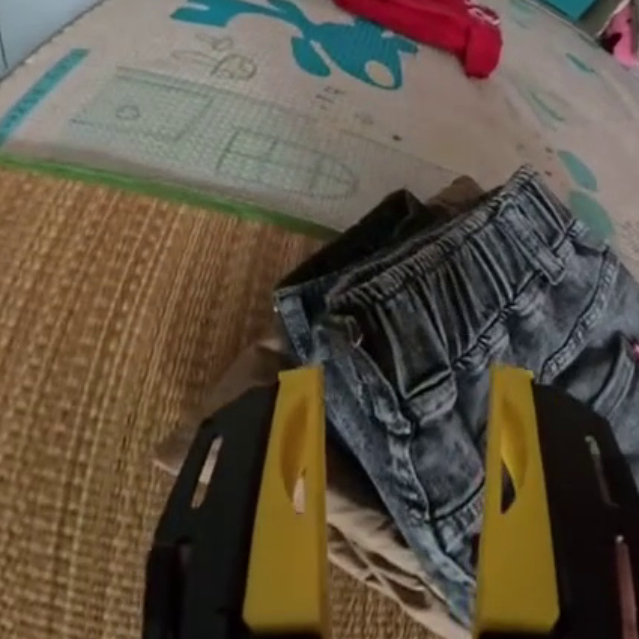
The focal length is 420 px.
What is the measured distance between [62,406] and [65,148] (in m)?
0.277

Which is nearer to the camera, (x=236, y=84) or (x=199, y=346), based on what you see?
(x=199, y=346)

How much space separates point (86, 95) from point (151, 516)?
1.526ft

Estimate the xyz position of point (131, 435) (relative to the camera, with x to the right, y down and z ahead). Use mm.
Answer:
(-141, 80, 297)

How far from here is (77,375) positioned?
308 mm

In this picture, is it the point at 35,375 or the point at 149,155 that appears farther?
the point at 149,155

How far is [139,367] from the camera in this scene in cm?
32.2

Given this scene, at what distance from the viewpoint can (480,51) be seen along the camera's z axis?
0.644m

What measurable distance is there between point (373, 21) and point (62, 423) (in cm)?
75.7

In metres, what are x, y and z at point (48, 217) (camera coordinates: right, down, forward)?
(-0.258, -0.099, 0.365)

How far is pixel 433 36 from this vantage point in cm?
66.0

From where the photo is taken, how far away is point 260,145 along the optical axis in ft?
1.499

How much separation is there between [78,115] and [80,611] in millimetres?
478

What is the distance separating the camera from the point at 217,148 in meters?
0.442

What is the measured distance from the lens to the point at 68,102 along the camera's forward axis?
438 millimetres

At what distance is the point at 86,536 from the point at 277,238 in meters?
0.293

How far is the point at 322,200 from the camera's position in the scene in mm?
436

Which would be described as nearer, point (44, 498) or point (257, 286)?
point (44, 498)

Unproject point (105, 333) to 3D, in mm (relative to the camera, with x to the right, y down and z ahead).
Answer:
(-172, 7, 328)

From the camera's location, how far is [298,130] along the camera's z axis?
480mm

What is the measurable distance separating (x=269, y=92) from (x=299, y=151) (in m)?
0.113
